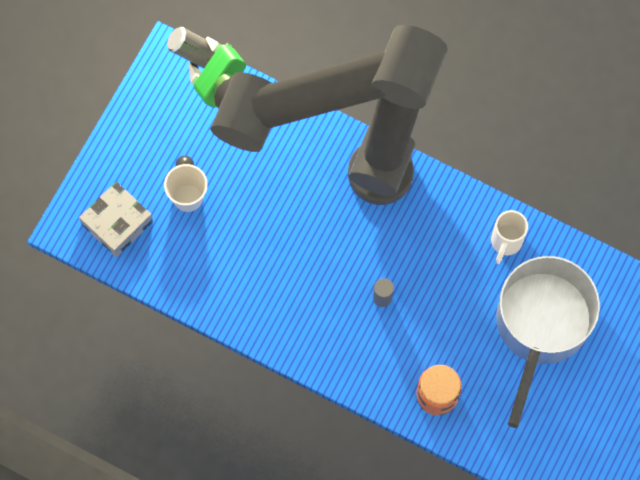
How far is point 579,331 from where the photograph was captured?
4223mm

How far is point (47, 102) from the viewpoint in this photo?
5.196m

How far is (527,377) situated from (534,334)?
0.566 feet

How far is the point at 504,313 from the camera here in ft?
13.885

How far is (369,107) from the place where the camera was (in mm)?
5200

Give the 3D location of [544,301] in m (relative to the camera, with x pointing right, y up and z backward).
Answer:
(0.464, -0.127, -4.240)

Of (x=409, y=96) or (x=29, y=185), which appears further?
(x=29, y=185)

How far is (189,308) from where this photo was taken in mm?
4233

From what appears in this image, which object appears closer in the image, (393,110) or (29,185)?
(393,110)

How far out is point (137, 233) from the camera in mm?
4255

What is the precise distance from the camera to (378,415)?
13.692ft

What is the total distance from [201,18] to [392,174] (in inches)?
49.39

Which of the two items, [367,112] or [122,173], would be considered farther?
[367,112]

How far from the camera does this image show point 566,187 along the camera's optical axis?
16.877 ft

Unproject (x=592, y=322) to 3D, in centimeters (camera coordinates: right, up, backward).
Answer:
(55.3, -16.7, -416.8)

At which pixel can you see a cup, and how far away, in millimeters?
(186, 187), 4303 millimeters

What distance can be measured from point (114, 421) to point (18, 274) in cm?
44.3

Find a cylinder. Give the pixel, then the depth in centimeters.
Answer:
(383, 292), 416.3 centimeters

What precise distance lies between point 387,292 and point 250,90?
588mm
